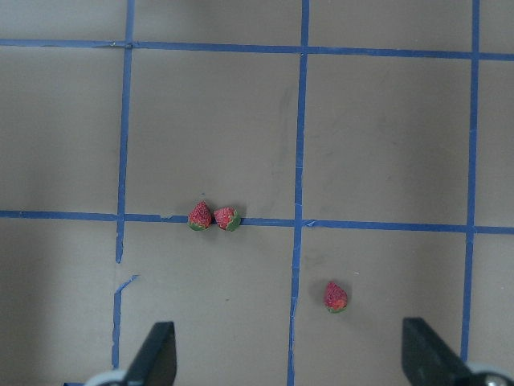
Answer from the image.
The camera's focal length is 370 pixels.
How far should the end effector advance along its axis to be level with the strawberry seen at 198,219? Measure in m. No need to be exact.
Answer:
About 0.32 m.
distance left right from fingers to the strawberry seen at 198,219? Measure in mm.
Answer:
93 mm left to line up with the strawberry seen at 198,219.
